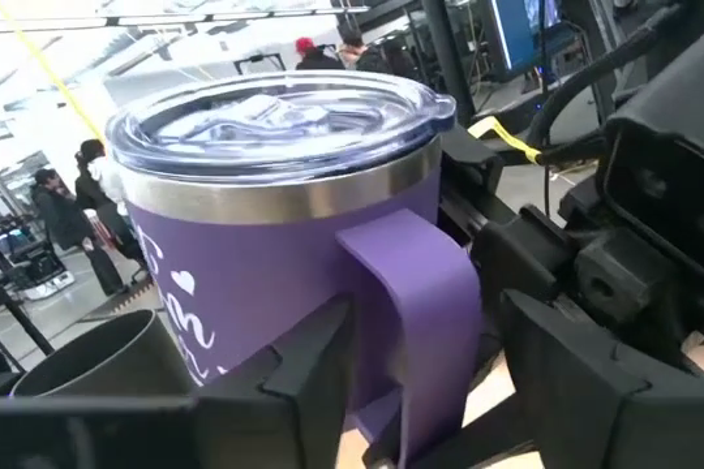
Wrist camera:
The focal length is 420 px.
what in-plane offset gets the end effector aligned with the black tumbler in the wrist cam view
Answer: 0.149 m to the left, 0.078 m down
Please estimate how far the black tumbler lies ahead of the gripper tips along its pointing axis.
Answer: 0.085 m
